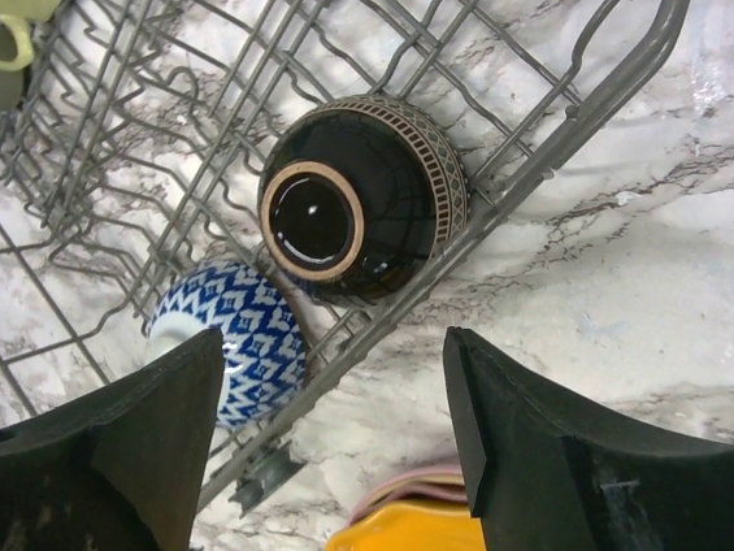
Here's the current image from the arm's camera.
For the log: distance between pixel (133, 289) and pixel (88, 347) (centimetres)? roughly 10.8 centimetres
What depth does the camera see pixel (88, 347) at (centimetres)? roughly 46.8 centimetres
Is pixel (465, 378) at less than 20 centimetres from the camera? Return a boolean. true
